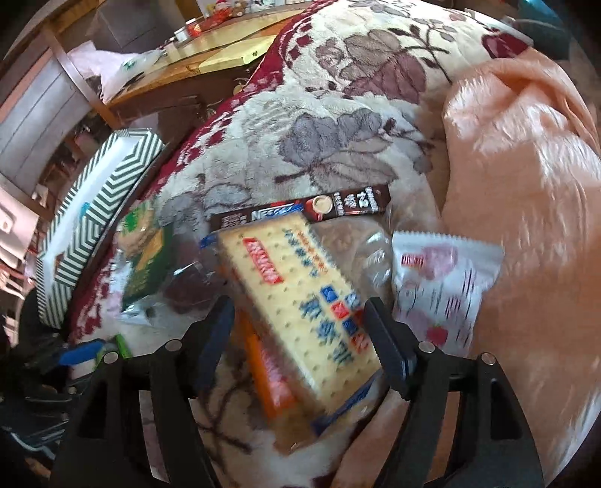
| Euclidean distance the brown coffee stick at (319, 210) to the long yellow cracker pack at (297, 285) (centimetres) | 8 |
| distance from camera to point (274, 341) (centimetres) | 10 |
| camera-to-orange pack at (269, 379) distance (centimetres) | 10 |
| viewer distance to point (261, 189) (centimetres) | 20 |
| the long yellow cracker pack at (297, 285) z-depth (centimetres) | 11 |
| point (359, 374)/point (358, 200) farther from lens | point (358, 200) |
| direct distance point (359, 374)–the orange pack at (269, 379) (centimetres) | 4 |
